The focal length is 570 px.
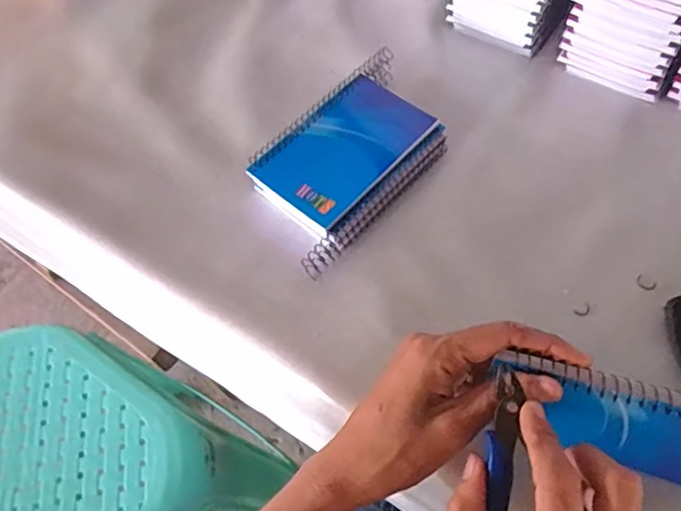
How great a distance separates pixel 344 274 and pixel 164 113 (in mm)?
223

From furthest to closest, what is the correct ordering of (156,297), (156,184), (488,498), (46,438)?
(46,438)
(156,184)
(156,297)
(488,498)

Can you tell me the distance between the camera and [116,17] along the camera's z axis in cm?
54.9

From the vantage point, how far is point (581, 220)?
1.361 feet

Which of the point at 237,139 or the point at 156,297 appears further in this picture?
the point at 237,139

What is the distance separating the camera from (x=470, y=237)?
1.354 ft

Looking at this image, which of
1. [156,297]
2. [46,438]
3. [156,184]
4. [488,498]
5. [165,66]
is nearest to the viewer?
[488,498]

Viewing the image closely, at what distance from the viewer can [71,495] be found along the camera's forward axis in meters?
0.586

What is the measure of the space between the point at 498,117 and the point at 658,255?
0.173 metres

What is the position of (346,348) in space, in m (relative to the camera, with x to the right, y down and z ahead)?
(0.005, 0.063, 0.384)

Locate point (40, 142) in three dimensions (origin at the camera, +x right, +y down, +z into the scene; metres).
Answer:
(-0.244, -0.093, 0.483)

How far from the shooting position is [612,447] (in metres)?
0.315

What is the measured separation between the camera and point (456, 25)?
0.521 meters

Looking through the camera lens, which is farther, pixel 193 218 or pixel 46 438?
pixel 46 438

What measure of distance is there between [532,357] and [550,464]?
0.058 metres

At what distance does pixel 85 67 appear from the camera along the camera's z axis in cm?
51.8

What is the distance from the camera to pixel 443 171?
1.466ft

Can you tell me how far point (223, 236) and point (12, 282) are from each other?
1061 mm

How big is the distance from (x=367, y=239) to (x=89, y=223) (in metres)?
0.211

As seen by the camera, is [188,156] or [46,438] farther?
[46,438]

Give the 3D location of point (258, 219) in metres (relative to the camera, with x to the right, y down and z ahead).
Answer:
(-0.062, -0.027, 0.439)

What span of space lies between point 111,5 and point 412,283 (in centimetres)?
40.8

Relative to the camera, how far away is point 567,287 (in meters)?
0.388
